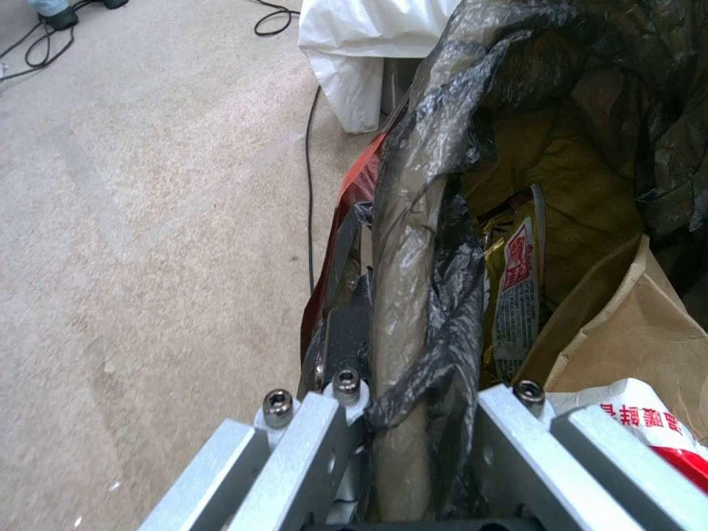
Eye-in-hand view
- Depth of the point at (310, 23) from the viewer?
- Estimated at 535 millimeters.
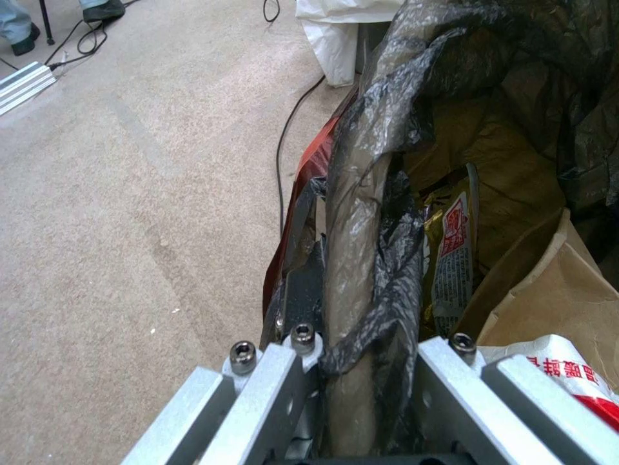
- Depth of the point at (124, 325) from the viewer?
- Estimated at 480 millimeters.
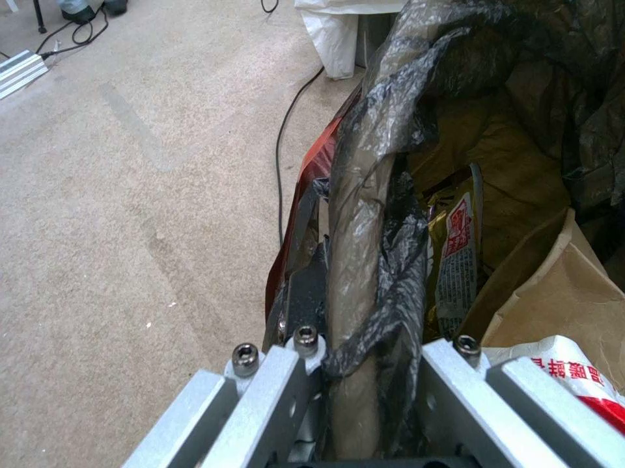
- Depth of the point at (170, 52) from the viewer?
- Estimated at 1000 millimeters.
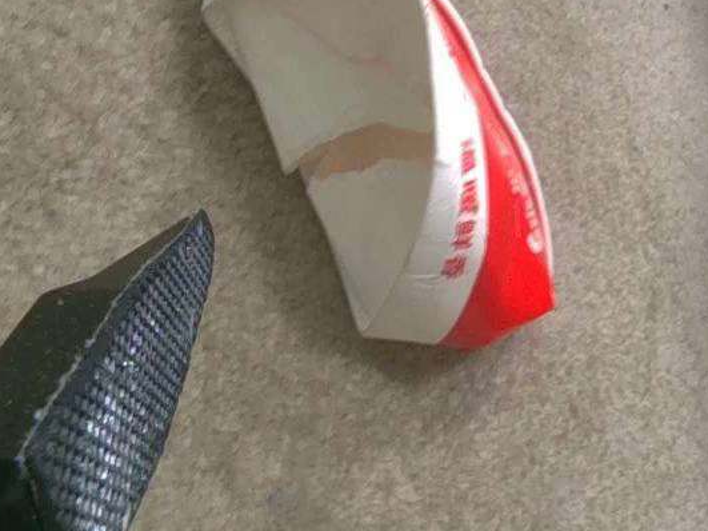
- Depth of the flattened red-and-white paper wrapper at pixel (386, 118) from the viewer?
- Estimated at 211 millimeters.
